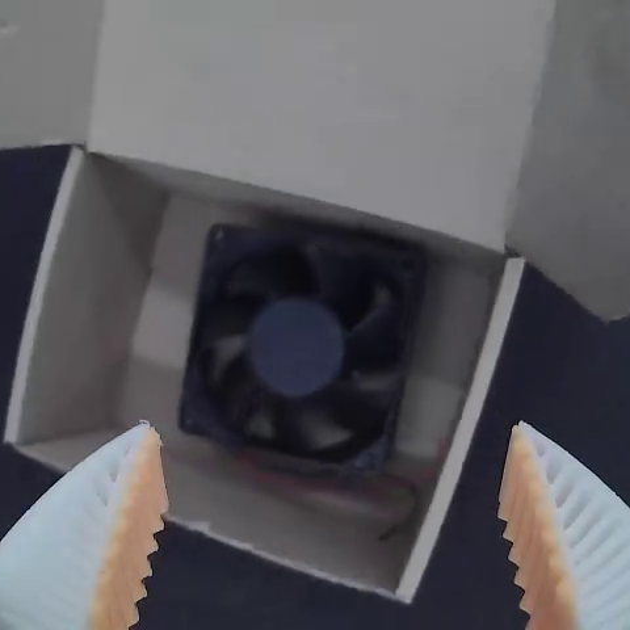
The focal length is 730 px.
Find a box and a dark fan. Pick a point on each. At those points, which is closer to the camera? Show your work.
Box: pixel (477, 130), depth ≈ 21.7 cm
Dark fan: pixel (305, 315), depth ≈ 29.9 cm
Depths: 21.7 < 29.9
Answer: box
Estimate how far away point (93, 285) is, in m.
0.300
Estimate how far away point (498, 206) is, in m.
0.224
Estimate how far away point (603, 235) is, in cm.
16.6
